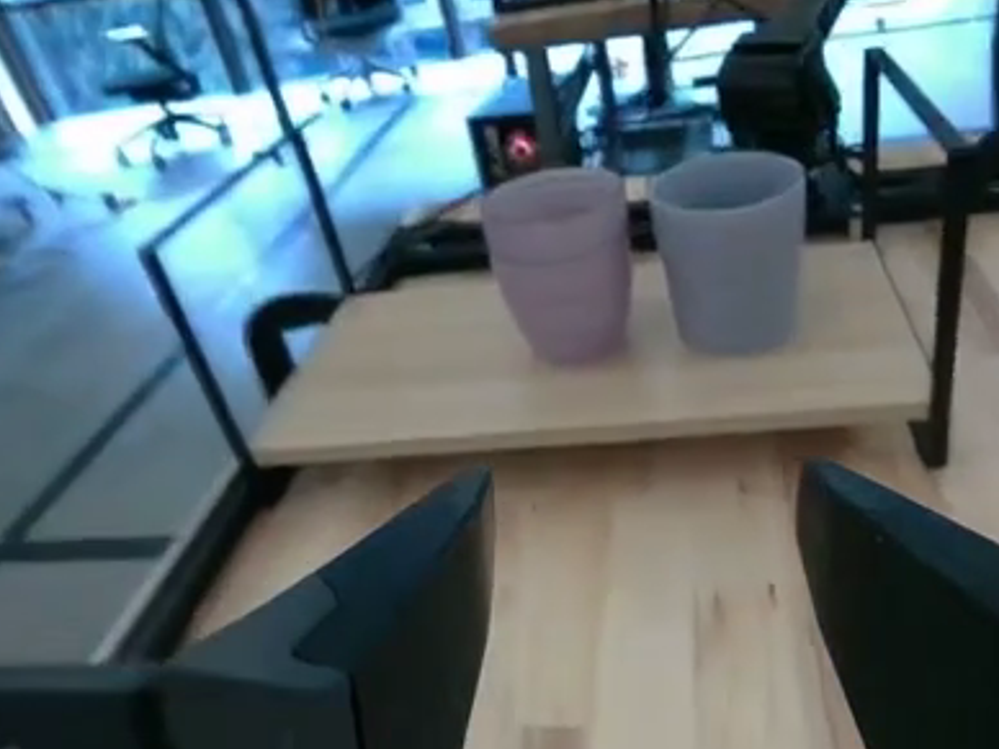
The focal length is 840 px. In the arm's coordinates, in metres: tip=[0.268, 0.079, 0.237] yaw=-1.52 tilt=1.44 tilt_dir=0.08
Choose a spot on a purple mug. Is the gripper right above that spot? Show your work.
Purple mug: at (583, 202)
Spot straight below the gripper: below the picture
Gap right in the picture ≈ -0.016 m
Gap up in the picture ≈ 0.397 m
Picture right, in the arm's axes = (cos(yaw), sin(yaw)) = (cos(-1.52), sin(-1.52)) = (0.051, -0.999)
Picture up, in the arm's axes = (-sin(yaw), cos(yaw)) = (0.999, 0.051)
Move = gap right × picture right + gap up × picture up = -0.016 × (0.051, -0.999) + 0.397 × (0.999, 0.051) = (0.396, 0.036) m
Goal = tip + move = (0.268, 0.079) + (0.396, 0.036) = (0.664, 0.115) m
Distance to move = √(0.396² + 0.036²) = 0.398 m
Lined up (within 0.02 m)? 0.398 ≥ 0.02, so no
